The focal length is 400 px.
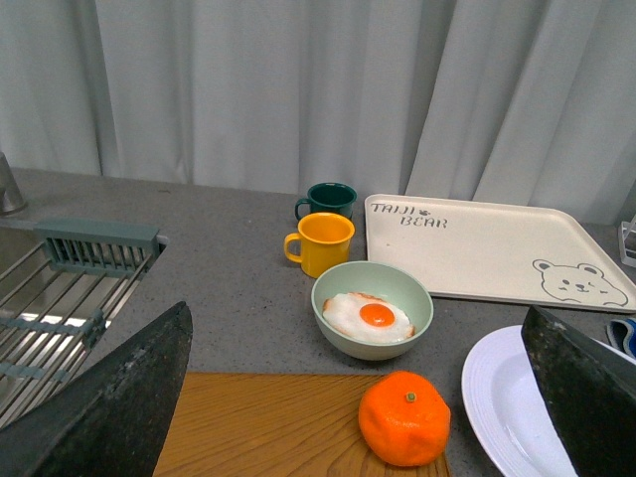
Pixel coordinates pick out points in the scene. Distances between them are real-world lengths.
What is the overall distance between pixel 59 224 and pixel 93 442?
2.201ft

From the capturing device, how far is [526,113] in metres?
0.633

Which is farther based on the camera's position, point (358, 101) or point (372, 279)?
point (358, 101)

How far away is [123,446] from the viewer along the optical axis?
7.2 centimetres

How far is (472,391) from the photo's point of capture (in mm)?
374

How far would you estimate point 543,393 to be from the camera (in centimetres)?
9.1

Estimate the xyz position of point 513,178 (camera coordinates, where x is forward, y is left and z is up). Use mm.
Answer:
(699, -347, 117)

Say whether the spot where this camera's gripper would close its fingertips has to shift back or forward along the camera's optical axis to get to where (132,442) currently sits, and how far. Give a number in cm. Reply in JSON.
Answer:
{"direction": "back", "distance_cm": 2.7}

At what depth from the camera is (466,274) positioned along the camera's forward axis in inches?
22.74

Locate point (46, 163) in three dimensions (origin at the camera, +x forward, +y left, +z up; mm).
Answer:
(785, 542, 162)

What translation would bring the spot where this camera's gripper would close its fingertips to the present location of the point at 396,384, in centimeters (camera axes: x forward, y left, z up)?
(23.0, -5.6, -9.9)

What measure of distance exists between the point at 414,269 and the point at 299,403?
0.284 metres

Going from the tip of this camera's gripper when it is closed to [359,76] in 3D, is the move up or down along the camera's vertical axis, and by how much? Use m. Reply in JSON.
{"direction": "up", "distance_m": 0.290}

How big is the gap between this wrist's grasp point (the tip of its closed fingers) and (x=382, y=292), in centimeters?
39.6

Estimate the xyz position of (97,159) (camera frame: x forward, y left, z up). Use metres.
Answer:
(0.779, 0.435, 0.168)

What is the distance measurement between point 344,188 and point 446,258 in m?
0.194

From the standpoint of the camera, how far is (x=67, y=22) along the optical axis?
2.096ft

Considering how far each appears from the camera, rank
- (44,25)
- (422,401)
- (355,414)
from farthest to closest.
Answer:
1. (44,25)
2. (355,414)
3. (422,401)

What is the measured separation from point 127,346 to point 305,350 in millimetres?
375

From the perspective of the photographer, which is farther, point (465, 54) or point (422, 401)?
point (465, 54)

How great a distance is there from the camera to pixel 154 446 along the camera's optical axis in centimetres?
8.3

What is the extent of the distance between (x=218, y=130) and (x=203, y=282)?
311 millimetres

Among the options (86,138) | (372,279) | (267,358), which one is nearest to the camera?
(267,358)

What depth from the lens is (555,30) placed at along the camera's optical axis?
1.841 ft

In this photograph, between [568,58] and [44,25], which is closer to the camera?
[568,58]

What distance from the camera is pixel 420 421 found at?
0.306m

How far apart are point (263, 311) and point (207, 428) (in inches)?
6.51
